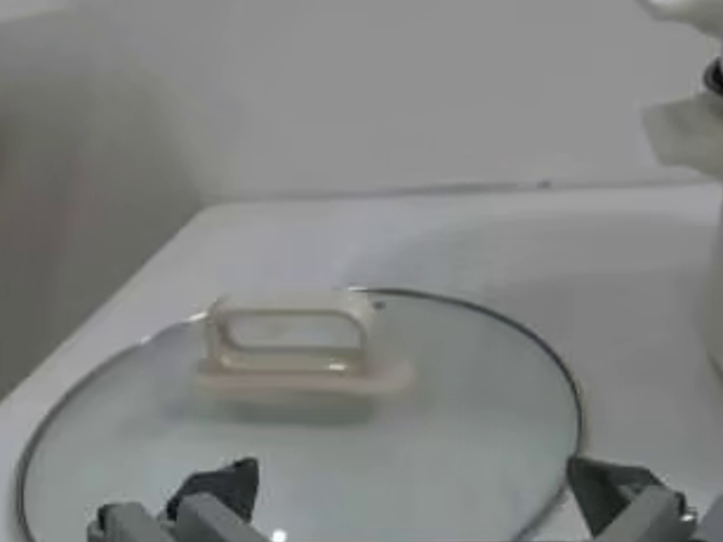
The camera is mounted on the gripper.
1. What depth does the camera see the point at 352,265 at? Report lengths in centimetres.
Approximately 58.8 cm.
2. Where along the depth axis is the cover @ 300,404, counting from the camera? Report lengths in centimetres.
Approximately 41.4 cm.
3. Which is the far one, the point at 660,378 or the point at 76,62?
The point at 76,62.
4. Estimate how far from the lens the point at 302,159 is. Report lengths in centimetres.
Approximately 72.3 cm.
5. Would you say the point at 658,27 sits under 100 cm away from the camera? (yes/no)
Yes.
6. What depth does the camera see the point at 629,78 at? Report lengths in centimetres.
Approximately 64.8 cm.
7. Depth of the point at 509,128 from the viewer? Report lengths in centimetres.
Approximately 68.2 cm.
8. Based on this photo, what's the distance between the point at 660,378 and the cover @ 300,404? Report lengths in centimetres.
Approximately 19.3 cm.
